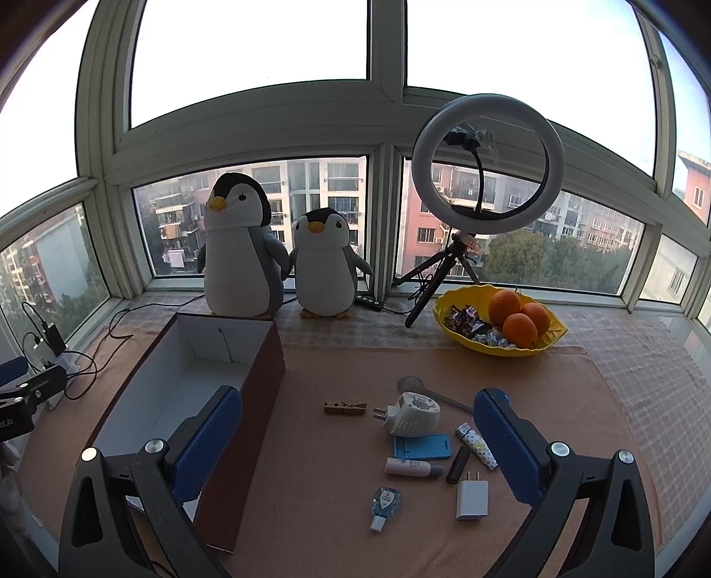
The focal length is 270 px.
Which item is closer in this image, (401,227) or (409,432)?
(409,432)

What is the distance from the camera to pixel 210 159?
0.452 m

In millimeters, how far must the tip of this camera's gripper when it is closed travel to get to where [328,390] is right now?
293

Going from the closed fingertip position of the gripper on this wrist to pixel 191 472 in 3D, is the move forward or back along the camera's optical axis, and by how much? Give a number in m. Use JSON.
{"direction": "back", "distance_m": 0.065}

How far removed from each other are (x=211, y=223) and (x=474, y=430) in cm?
56.7

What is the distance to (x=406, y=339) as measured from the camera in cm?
50.8

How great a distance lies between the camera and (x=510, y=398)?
0.379 meters

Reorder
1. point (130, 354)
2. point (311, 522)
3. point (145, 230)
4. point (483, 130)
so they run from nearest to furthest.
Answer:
point (311, 522), point (483, 130), point (130, 354), point (145, 230)

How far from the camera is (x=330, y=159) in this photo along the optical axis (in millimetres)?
500

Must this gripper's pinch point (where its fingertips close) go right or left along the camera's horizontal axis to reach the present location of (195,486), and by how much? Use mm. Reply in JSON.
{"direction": "left", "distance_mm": 54}

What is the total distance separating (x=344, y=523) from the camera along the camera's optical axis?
238 millimetres

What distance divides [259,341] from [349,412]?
17.6 cm

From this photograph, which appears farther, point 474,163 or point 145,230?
point 145,230

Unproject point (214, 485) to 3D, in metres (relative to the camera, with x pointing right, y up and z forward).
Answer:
(-0.128, -0.159, 0.185)

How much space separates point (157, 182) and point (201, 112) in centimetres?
25.4

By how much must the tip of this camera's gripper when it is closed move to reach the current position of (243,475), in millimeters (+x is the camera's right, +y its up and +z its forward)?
(-129, -151, 120)

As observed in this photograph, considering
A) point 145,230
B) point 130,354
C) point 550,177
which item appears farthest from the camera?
point 145,230

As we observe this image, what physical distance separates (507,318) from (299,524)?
1.607 ft

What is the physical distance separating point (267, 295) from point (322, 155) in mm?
299

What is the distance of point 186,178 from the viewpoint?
514mm

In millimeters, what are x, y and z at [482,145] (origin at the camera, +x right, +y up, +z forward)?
(214, 279, 370)

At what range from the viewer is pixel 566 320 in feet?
1.828

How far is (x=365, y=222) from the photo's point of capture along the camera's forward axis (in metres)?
0.564

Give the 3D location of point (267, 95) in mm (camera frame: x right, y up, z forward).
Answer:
(-163, 392, 370)

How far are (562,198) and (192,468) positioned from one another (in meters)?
0.792

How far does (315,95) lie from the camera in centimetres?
37.4

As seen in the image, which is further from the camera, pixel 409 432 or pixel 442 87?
pixel 442 87
